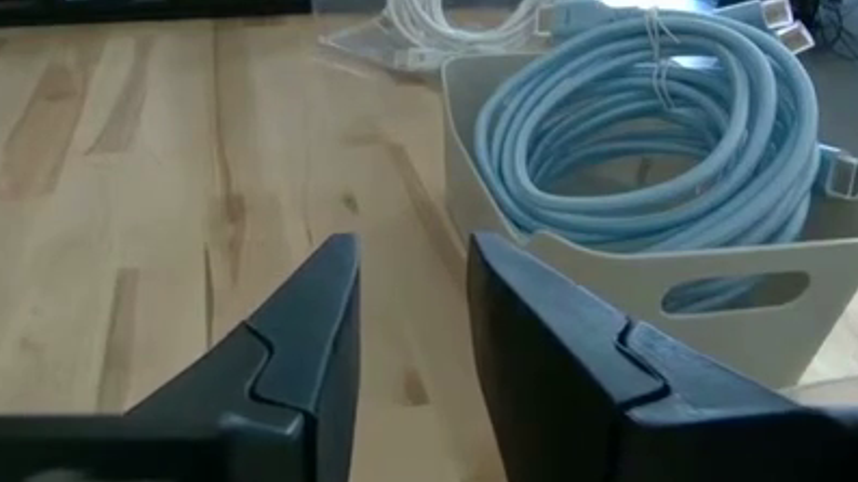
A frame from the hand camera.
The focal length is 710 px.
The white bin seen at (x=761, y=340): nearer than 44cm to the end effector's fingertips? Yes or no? yes
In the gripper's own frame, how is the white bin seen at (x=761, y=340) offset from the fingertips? right: 14.1cm; down: 10.4cm; forward: 12.9cm
